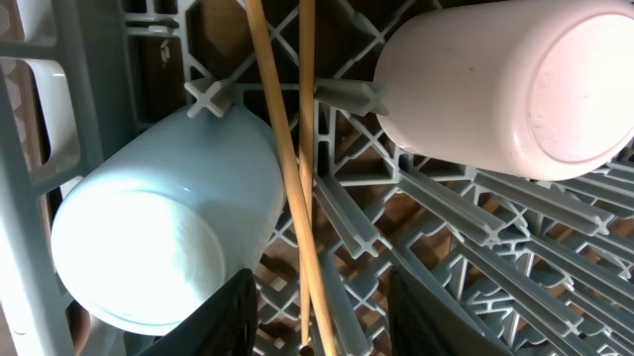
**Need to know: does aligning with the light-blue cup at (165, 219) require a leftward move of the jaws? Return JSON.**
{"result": true}

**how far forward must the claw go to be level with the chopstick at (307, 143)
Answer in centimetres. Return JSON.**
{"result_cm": 7}

